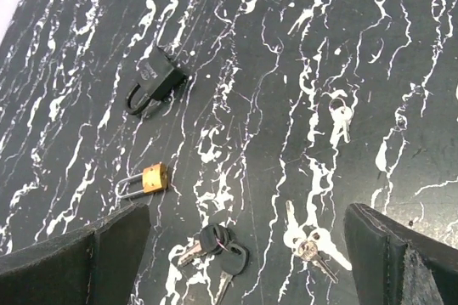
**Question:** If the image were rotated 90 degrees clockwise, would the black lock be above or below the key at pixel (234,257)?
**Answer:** above

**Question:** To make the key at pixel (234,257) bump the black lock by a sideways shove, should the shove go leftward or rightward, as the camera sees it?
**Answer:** leftward

